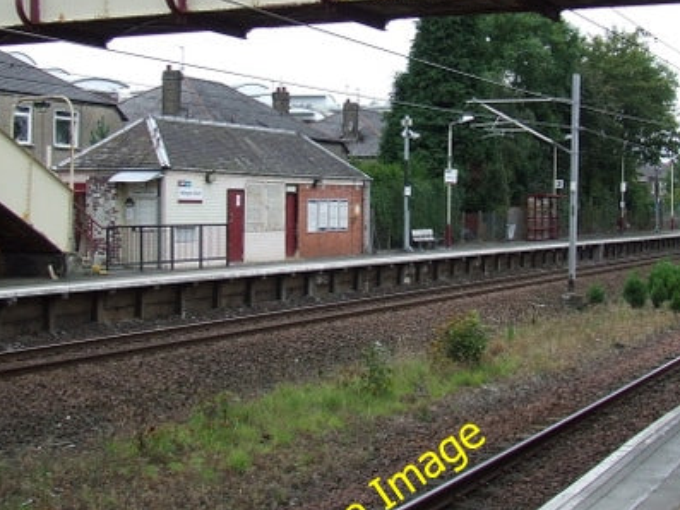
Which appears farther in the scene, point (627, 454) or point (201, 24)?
point (201, 24)

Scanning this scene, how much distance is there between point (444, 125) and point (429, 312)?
29434 mm

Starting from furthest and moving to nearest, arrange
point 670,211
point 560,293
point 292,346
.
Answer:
point 670,211 → point 560,293 → point 292,346

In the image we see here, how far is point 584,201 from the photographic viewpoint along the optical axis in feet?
206

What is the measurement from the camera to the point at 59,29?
15.0 meters

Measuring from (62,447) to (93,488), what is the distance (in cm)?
181

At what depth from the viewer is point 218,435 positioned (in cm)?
971

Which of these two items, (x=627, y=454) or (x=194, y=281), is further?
(x=194, y=281)

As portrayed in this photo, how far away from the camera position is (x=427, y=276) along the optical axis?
31.6m

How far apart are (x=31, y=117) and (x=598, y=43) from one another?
4026 cm

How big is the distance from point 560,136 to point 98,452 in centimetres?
5424

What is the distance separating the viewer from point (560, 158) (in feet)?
206

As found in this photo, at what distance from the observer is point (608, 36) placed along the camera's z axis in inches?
2550

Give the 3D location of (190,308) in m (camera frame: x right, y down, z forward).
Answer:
(-3.22, 1.16, 21.76)

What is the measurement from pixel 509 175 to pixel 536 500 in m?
47.5

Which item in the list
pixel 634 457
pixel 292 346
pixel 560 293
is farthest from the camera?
pixel 560 293

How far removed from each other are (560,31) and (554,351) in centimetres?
4916

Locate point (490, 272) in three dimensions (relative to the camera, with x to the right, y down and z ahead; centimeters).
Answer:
(525, 62, 3455)

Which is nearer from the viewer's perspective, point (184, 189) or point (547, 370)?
point (547, 370)

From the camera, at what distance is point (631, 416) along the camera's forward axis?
1062 cm

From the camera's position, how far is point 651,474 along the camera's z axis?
7.02 metres

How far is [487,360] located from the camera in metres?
14.0

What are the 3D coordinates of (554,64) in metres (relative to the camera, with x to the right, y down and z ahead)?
(13.09, -11.66, 59.82)
